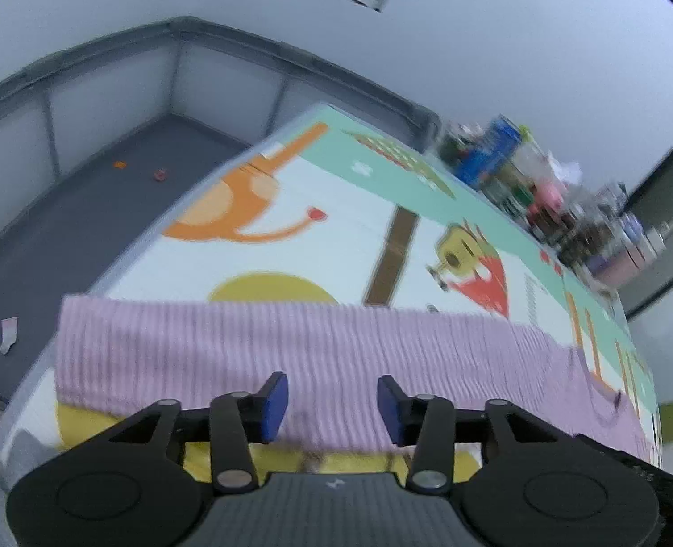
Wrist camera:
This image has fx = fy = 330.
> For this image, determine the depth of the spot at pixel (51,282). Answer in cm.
The spot at pixel (51,282) lies at roughly 83.3 centimetres from the camera.
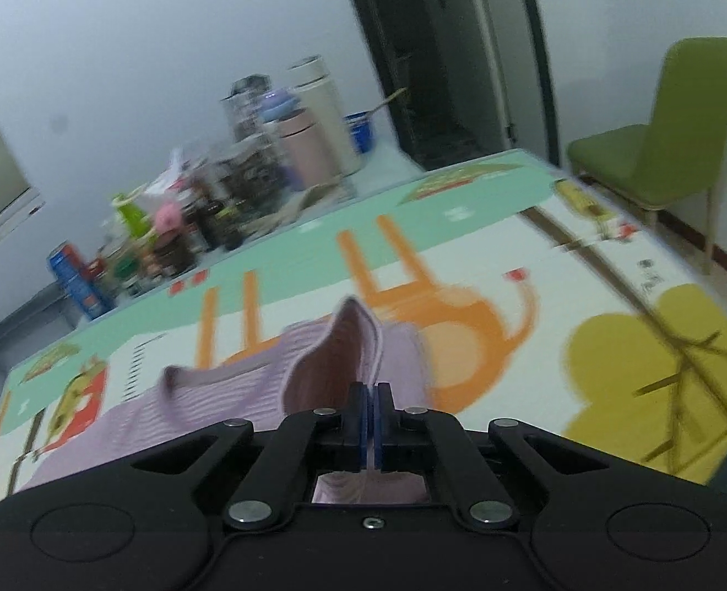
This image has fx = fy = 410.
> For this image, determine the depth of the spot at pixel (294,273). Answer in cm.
The spot at pixel (294,273) lies at roughly 56.6 centimetres from the camera.
